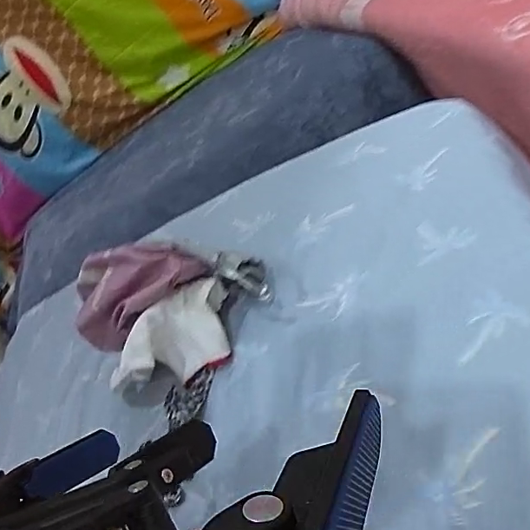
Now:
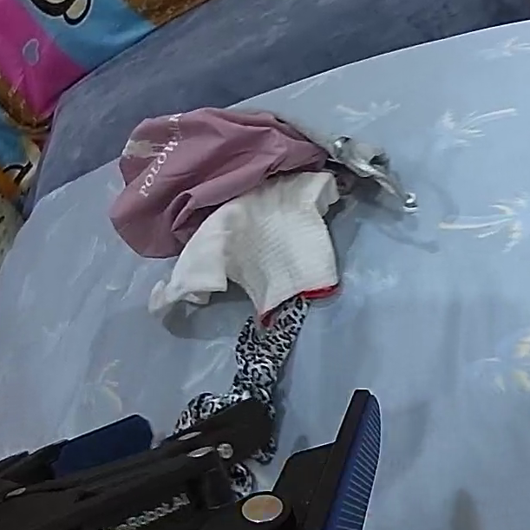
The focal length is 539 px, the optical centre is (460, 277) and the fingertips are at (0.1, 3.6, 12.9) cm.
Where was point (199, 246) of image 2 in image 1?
[134, 339]
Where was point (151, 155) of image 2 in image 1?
[96, 280]
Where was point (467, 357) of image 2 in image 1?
[307, 395]
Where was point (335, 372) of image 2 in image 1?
[231, 418]
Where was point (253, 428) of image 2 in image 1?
[193, 451]
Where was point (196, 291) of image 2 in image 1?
[137, 370]
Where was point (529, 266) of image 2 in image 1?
[350, 326]
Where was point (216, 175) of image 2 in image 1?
[138, 290]
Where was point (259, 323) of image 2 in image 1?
[182, 388]
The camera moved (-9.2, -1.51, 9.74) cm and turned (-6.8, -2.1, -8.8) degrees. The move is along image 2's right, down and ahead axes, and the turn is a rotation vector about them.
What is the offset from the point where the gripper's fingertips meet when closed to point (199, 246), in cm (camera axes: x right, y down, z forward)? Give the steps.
In image 1: (134, 339)
Lens distortion: too large to triangulate
Depth by eye ≈ 23.2 cm
Right of the camera ≈ -12.3 cm
Down from the camera ≈ -1.4 cm
Offset = (right, down, depth) − fingertips = (-12.3, -1.4, 23.2) − (0.1, 3.6, 12.9) = (-12.4, -5.0, 10.3) cm
Between the fingers? no
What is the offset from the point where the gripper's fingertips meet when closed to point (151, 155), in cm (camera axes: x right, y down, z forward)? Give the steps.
In image 1: (96, 280)
Lens distortion: too large to triangulate
Depth by eye ≈ 23.9 cm
Right of the camera ≈ -15.9 cm
Down from the camera ≈ -6.3 cm
Offset = (right, down, depth) − fingertips = (-15.9, -6.3, 23.9) − (0.1, 3.6, 12.9) = (-16.0, -9.9, 11.0) cm
Between the fingers? no
